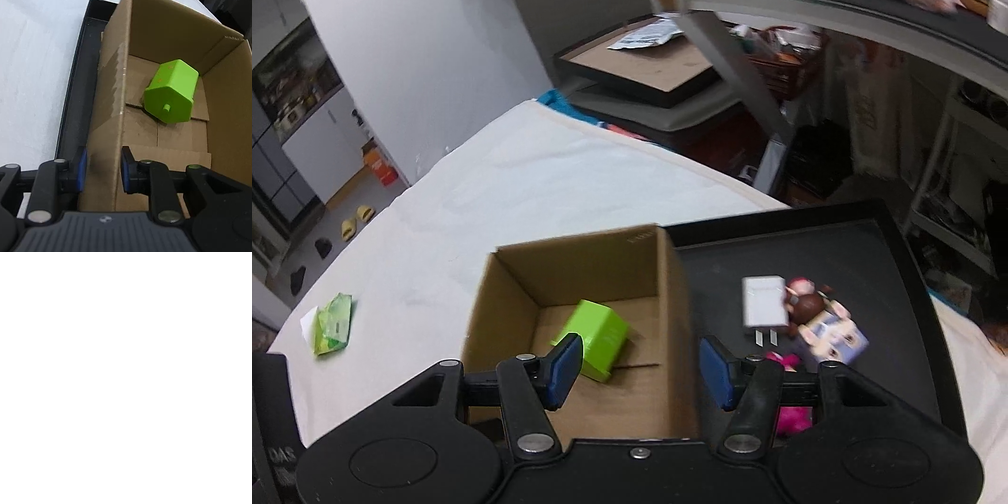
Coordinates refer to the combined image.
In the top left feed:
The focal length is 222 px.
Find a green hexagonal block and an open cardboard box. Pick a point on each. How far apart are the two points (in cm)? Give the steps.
Green hexagonal block: at (171, 95), depth ≈ 20.1 cm
Open cardboard box: at (238, 103), depth ≈ 20.0 cm
Difference in the image plane ≈ 7.7 cm
Depth difference = 20.1 − 20.0 = 0.1 cm
Total distance = √(difference in the image plane² + depth difference²) = √(7.7² + 0.1²) = 7.7 cm
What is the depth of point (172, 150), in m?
0.218
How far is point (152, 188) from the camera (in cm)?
7.7
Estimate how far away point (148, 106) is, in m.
0.225
